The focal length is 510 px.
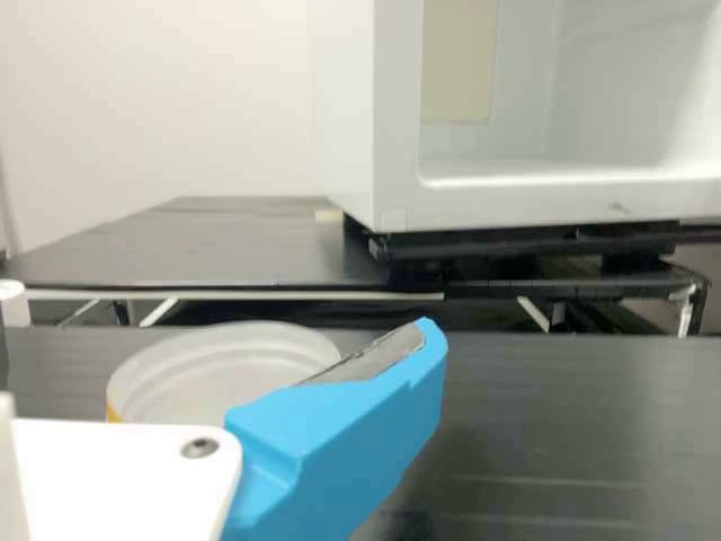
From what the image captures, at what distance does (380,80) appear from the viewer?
13.80 inches

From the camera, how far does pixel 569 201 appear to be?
0.390 m

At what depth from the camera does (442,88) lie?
2.053ft

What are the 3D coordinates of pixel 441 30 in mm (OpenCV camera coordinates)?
(95, -281, 601)

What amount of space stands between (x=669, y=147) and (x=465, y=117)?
24.7 centimetres

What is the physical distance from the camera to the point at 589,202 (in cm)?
39.3

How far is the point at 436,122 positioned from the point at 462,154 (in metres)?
0.055

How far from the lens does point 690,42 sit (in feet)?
1.412

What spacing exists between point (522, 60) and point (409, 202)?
1.190 ft

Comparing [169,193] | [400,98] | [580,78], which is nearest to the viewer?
[400,98]

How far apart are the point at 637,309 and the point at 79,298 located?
0.434 m

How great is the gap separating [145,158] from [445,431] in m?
0.794

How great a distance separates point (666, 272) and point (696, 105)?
0.148 metres

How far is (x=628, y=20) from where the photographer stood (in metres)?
0.507

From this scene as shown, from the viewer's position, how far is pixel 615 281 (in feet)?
1.270

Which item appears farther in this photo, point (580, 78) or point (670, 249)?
point (580, 78)

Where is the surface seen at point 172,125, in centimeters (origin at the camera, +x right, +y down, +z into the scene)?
(-30.8, -23.7, 83.9)

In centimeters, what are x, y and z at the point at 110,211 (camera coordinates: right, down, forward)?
(-42.7, -10.0, 87.5)

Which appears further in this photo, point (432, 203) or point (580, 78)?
point (580, 78)

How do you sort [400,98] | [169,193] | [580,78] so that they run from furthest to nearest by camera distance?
[169,193], [580,78], [400,98]

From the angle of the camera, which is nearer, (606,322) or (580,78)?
(606,322)

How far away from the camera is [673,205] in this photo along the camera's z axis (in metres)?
0.400

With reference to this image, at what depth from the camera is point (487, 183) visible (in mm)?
381
